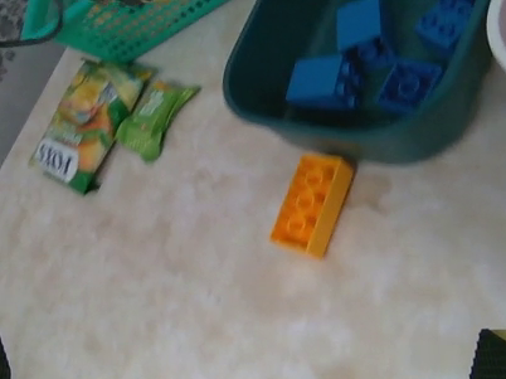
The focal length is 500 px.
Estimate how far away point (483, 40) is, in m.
0.268
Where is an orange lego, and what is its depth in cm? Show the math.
Position in the image: (321, 181)
Edge pixels: (295, 250), (330, 157)
Apparent size = sqrt((330 - 295)**2 + (250 - 157)**2) = 99 px
Real size ~ 6.4 cm
Distance from the camera = focal length * real size / apparent size = 500 * 6.4 / 99 = 32.3 cm
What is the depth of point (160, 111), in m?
0.462
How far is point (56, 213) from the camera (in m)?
0.527
